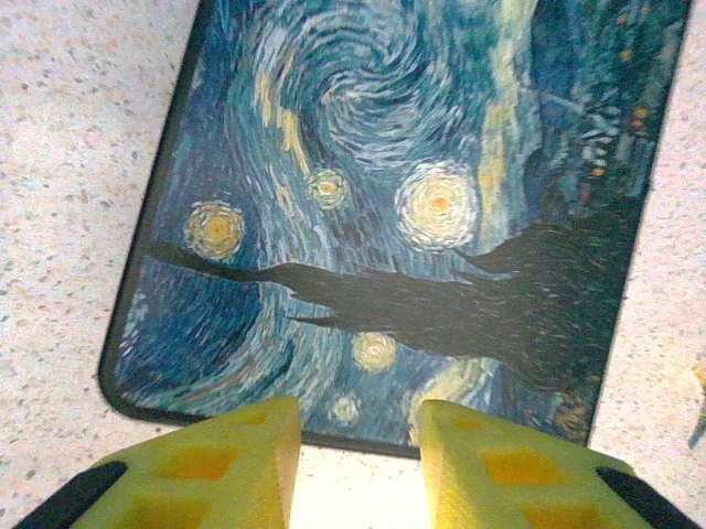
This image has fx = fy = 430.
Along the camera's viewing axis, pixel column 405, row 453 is 6 in out.
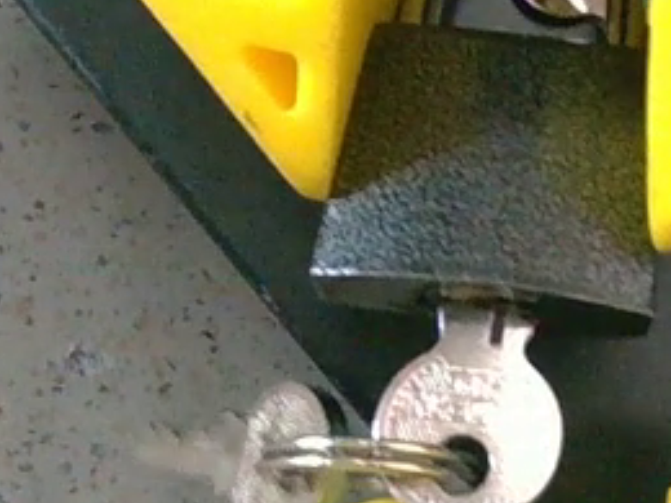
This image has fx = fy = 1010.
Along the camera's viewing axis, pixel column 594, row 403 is 4 in out.
